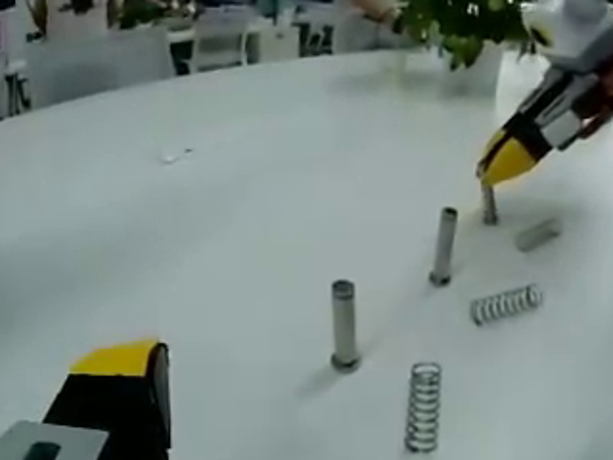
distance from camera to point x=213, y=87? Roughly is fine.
91 cm

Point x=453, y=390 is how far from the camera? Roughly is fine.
20 cm

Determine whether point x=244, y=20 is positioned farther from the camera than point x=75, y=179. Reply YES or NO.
YES

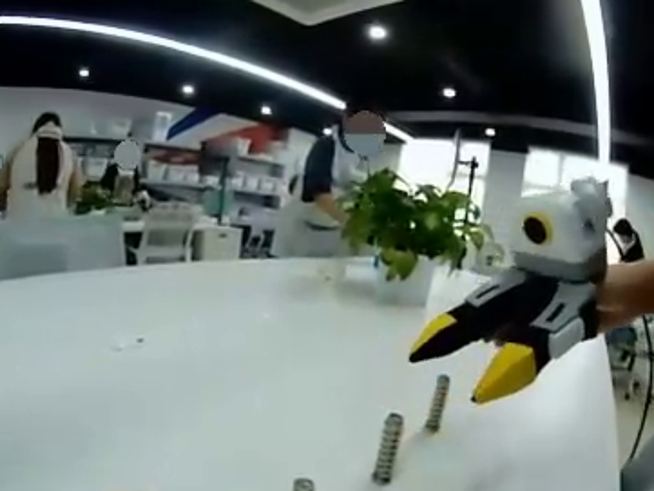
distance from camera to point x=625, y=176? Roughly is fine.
392 cm

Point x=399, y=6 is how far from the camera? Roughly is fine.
295 cm

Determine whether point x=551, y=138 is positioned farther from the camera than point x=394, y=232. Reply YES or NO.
YES

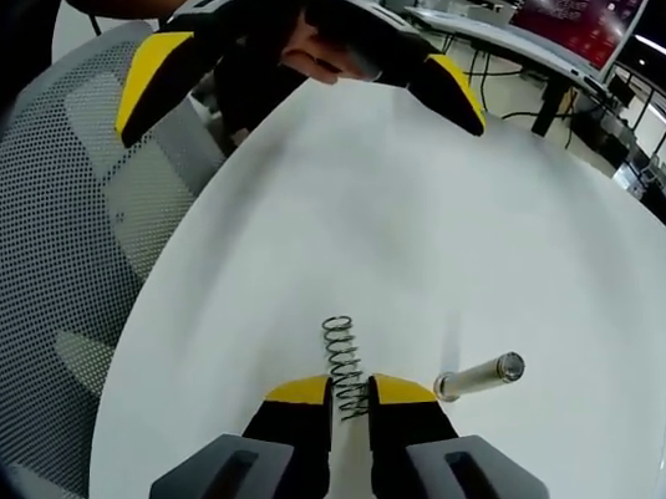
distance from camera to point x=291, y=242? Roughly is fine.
17 cm

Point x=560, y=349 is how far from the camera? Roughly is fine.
12 cm

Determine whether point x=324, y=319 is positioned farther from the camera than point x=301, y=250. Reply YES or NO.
NO

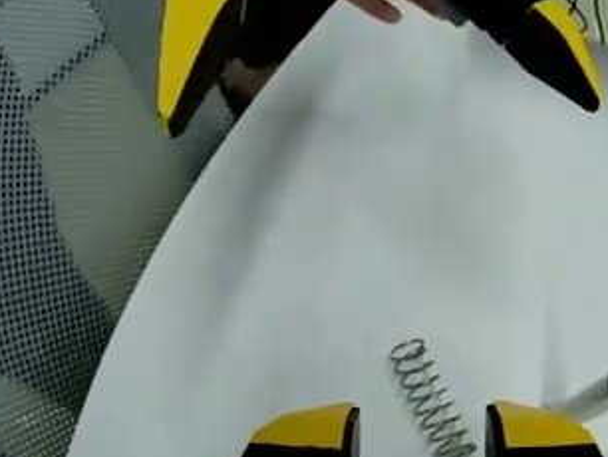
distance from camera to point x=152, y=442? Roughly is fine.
15 cm

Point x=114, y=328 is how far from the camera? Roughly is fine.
20 cm

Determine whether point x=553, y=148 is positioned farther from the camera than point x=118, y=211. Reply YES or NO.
YES

